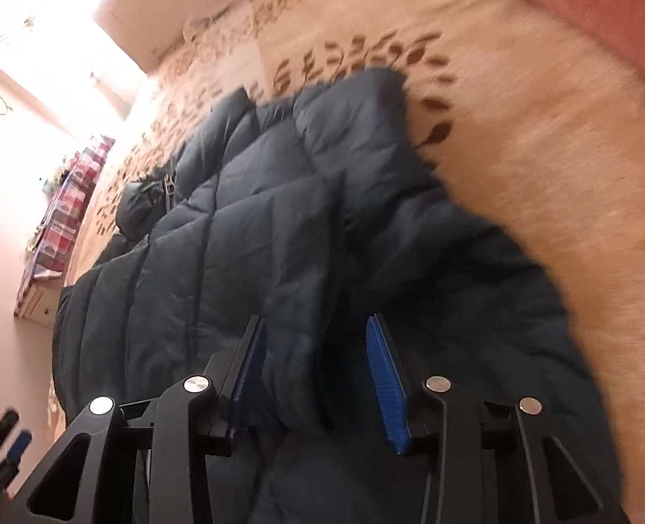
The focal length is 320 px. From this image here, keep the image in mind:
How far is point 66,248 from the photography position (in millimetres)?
1207

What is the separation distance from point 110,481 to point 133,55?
6.774 feet

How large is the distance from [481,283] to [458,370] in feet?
0.139

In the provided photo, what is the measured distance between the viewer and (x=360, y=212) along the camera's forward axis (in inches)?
6.57

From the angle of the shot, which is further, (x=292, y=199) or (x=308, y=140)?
(x=308, y=140)

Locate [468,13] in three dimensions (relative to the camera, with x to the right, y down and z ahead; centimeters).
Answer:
(16.7, -27.7, 24.7)

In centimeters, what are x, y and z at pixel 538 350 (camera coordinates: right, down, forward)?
(9.2, 3.8, 10.9)

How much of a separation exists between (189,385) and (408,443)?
0.190 feet

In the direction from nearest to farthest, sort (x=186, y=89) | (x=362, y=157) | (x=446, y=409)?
1. (x=446, y=409)
2. (x=362, y=157)
3. (x=186, y=89)

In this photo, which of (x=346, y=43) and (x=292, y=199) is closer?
(x=292, y=199)

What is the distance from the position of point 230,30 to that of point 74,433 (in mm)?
1070

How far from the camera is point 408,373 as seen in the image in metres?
0.084

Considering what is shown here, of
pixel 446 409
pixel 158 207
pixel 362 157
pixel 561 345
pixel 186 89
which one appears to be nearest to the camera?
pixel 446 409

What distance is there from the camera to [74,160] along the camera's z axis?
146.3 cm

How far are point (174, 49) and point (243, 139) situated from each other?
157.5 centimetres

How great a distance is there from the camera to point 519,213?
156 millimetres

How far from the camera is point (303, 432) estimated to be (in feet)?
0.454

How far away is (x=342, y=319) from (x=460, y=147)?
0.464 feet

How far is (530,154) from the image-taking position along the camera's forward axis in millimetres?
163

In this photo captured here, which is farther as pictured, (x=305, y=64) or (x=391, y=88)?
(x=305, y=64)

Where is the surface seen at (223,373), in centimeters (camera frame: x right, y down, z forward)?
(-2.9, 3.3, 8.5)

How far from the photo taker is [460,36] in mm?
238

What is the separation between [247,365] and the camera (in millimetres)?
90
